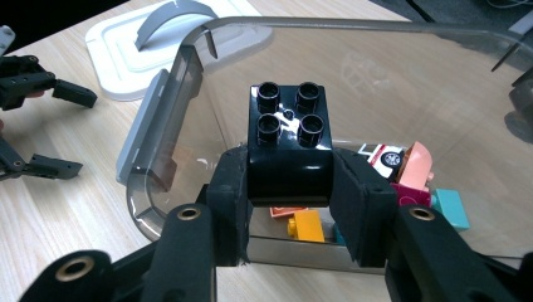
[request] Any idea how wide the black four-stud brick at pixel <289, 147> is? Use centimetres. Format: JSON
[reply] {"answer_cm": 3.2}
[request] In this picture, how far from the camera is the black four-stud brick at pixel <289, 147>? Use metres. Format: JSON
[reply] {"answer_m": 0.105}
